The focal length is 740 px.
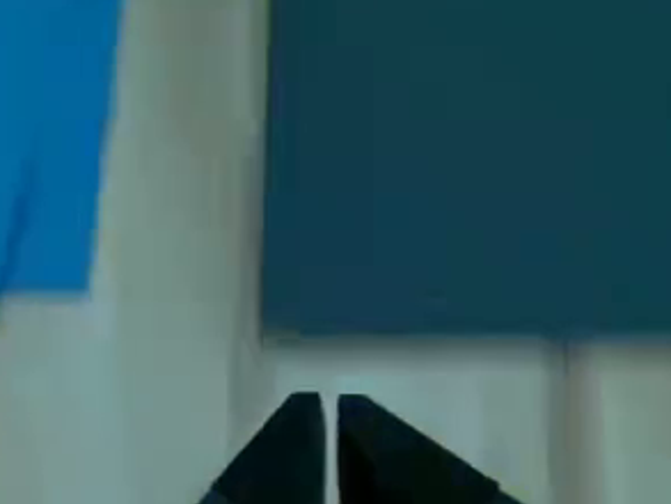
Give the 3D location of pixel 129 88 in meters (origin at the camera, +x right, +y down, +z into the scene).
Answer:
(-0.083, -0.065, 0.296)

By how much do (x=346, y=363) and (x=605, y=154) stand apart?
132 mm

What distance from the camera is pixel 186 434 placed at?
24.8 centimetres

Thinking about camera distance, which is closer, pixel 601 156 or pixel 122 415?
pixel 122 415

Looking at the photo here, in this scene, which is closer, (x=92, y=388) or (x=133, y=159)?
(x=92, y=388)

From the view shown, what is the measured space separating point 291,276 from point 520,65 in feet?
0.43

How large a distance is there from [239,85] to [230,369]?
11.6cm

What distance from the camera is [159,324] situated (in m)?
0.26

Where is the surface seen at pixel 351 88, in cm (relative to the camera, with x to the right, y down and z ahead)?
(0.5, -6.5, 30.4)

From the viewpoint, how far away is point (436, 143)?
0.978 ft

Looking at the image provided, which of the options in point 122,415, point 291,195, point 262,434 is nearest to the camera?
point 262,434

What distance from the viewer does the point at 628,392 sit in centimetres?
26.8

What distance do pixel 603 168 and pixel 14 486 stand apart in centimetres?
24.6

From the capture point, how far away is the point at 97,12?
0.31 meters

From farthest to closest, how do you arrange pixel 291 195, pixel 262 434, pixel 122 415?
pixel 291 195
pixel 122 415
pixel 262 434

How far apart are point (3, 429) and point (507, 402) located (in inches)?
6.92

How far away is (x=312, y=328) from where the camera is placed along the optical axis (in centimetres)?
26.5

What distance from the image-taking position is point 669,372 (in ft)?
0.89

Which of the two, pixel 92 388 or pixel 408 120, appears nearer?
pixel 92 388

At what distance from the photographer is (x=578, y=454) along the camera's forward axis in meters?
0.26

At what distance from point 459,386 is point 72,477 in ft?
0.45

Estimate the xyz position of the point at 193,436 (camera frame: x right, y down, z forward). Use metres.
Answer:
(-0.049, 0.063, 0.248)

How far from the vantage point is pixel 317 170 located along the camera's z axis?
289mm
